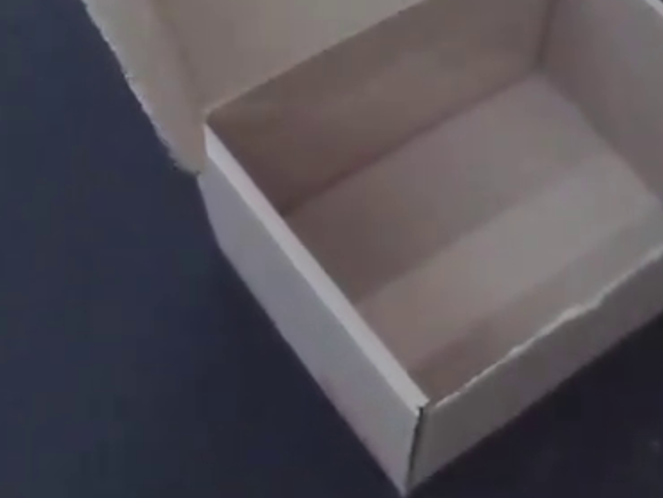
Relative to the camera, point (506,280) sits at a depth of 38.9 centimeters.
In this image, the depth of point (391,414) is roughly 29.8 centimeters.
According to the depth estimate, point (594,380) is 37.0 centimeters from the camera.
